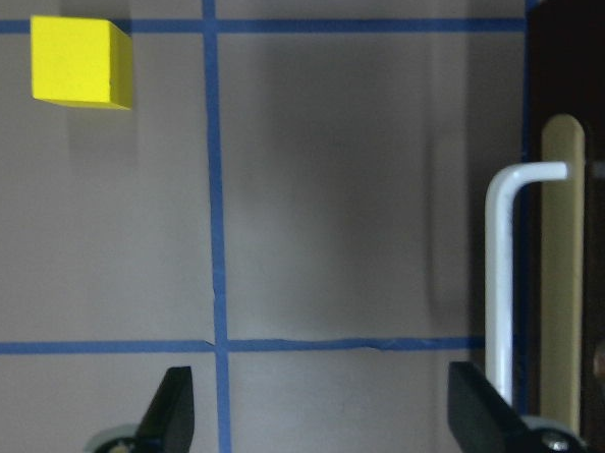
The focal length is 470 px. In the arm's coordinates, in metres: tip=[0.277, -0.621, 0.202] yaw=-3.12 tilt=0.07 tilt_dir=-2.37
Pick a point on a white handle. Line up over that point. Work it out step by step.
White handle: pixel (513, 177)
Going straight down, the gripper lands at: (287, 266)
Offset right in the image ≈ 0.094 m
Offset up in the image ≈ 0.066 m
Image right, in the arm's axes = (cos(yaw), sin(yaw)) = (cos(-3.12), sin(-3.12)) = (-1.000, -0.022)
Image up, in the arm's axes = (-sin(yaw), cos(yaw)) = (0.022, -1.000)
Move = offset right × image right + offset up × image up = 0.094 × (-1.000, -0.022) + 0.066 × (0.022, -1.000) = (-0.093, -0.068) m
Target = tip + move = (0.277, -0.621) + (-0.093, -0.068) = (0.184, -0.689) m
Distance to move = √((-0.093)² + (-0.068)²) = 0.115 m
Already lined up (within 0.02 m)? 0.115 ≥ 0.02, so no
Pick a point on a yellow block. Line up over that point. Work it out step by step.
Yellow block: pixel (80, 55)
Going straight down, the gripper lands at: (287, 266)
Offset right in the image ≈ -0.131 m
Offset up in the image ≈ 0.149 m
Image right, in the arm's axes = (cos(yaw), sin(yaw)) = (cos(-3.12), sin(-3.12)) = (-1.000, -0.022)
Image up, in the arm's axes = (-sin(yaw), cos(yaw)) = (0.022, -1.000)
Move = offset right × image right + offset up × image up = -0.131 × (-1.000, -0.022) + 0.149 × (0.022, -1.000) = (0.134, -0.146) m
Target = tip + move = (0.277, -0.621) + (0.134, -0.146) = (0.411, -0.767) m
Distance to move = √(0.134² + (-0.146)²) = 0.198 m
Already lined up (within 0.02 m)? 0.198 ≥ 0.02, so no
